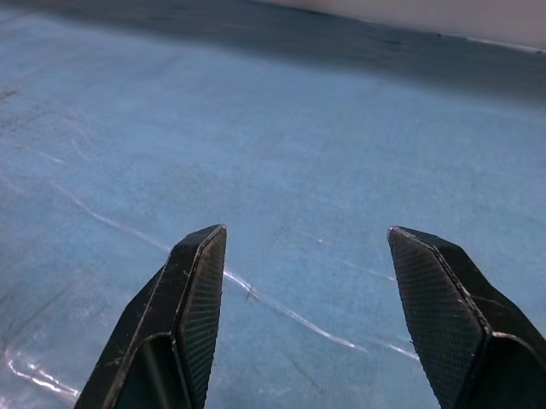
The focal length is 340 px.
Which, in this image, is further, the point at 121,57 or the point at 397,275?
the point at 121,57

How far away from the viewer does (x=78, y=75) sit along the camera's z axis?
328 millimetres

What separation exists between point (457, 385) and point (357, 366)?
72mm

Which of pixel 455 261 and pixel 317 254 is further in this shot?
pixel 317 254

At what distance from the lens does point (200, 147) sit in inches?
9.48

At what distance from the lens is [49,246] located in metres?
0.173

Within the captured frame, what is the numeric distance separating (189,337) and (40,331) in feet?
0.369

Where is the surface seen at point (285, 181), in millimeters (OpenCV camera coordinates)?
(11, -15, 215)

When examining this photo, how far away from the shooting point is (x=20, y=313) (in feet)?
0.479

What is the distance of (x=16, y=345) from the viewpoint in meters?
0.137

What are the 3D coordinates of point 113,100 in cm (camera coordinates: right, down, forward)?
(-13.5, -9.2, 29.2)

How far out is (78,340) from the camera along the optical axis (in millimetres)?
138

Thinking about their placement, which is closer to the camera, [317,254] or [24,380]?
[24,380]

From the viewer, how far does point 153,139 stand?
24.8cm

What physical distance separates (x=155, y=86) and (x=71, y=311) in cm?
22.8

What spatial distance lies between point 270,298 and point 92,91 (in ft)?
0.866

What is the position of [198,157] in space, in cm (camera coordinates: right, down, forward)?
(-4.8, -3.4, 23.3)

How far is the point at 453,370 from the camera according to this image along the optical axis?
0.068 m

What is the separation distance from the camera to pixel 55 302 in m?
0.150

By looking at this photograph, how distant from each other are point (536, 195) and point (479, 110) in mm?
112

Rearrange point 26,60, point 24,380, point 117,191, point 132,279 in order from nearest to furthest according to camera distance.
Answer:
point 24,380 < point 132,279 < point 117,191 < point 26,60

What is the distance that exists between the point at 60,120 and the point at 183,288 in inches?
10.24

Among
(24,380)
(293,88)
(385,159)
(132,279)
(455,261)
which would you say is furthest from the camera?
(293,88)
